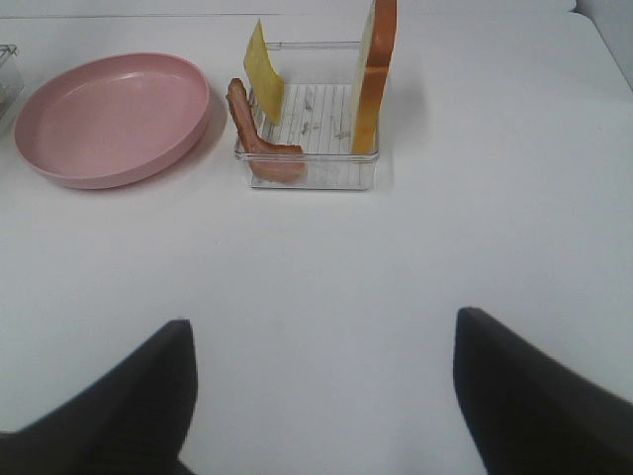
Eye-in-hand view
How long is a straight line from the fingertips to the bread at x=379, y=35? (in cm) 35.3 cm.
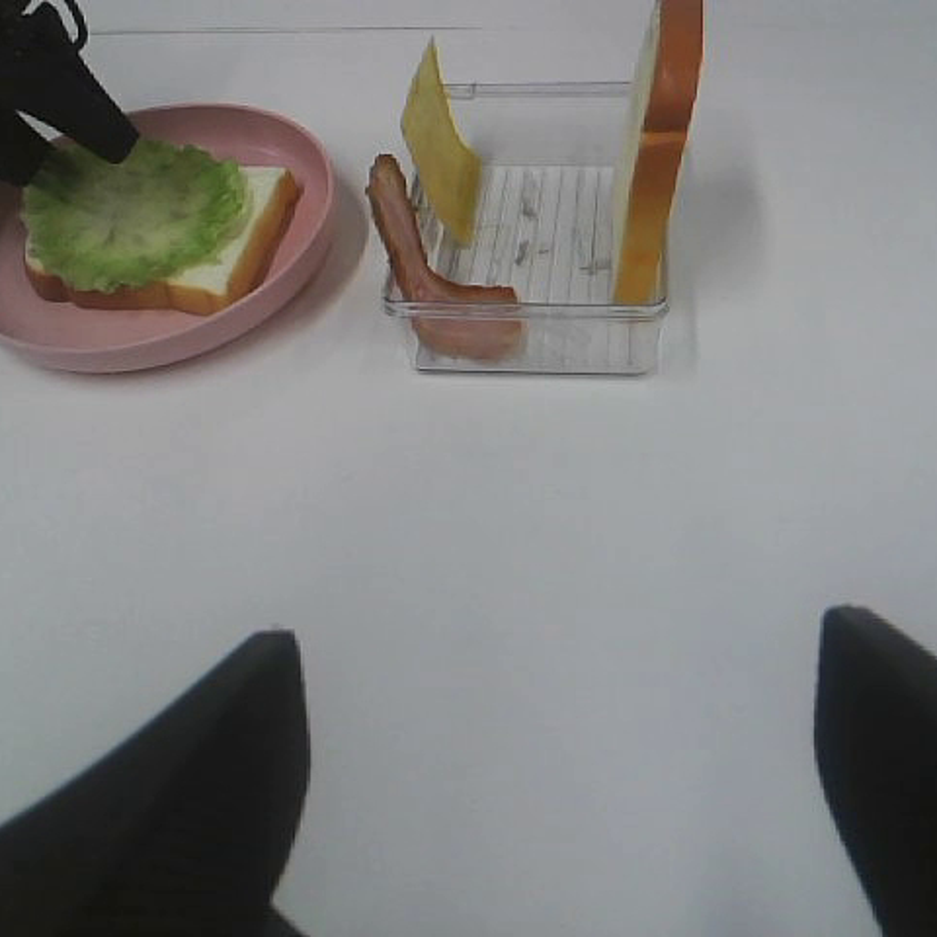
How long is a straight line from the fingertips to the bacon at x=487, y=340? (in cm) 35.8 cm.
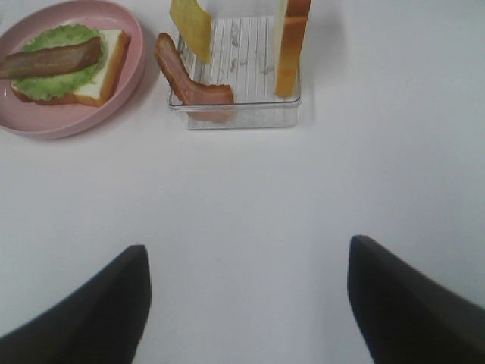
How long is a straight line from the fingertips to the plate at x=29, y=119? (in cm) 42.4 cm.
